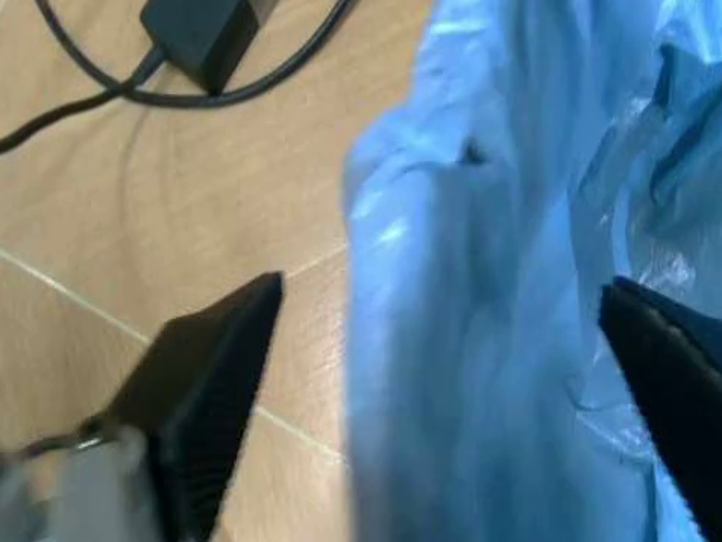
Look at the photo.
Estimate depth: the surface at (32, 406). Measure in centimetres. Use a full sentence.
The camera sees the surface at (32, 406) at a depth of 32.2 centimetres.
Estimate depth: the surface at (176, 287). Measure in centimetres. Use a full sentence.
The camera sees the surface at (176, 287) at a depth of 32.4 centimetres.
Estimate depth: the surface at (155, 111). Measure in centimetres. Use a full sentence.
The camera sees the surface at (155, 111) at a depth of 34.9 centimetres.
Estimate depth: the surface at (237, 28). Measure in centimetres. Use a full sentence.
The camera sees the surface at (237, 28) at a depth of 33.1 centimetres.
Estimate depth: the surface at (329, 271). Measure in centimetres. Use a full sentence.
The camera sees the surface at (329, 271) at a depth of 31.3 centimetres.
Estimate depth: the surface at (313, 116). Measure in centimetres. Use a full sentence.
The camera sees the surface at (313, 116) at a depth of 33.4 centimetres.
